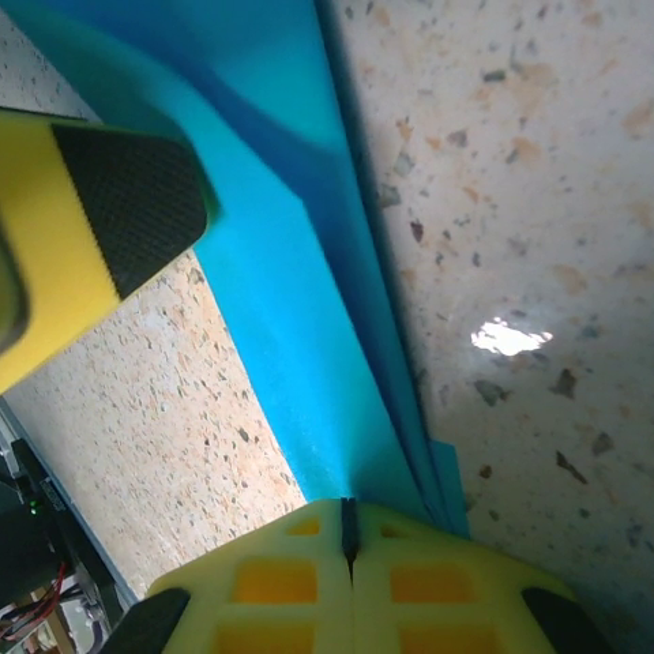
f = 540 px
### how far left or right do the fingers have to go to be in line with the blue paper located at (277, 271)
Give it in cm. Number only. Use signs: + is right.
-1.3

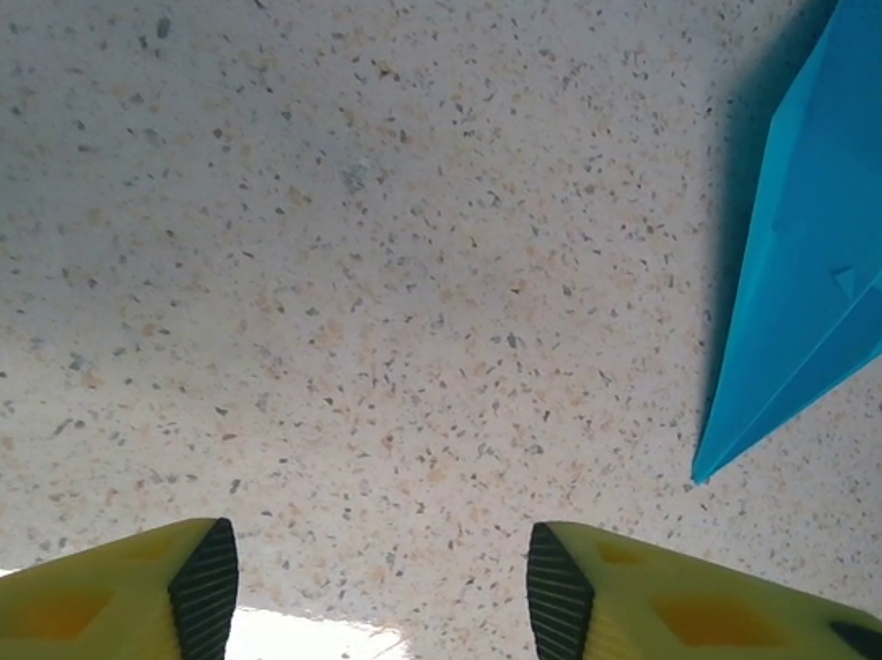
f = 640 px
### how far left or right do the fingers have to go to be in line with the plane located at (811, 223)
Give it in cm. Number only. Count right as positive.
+15.1

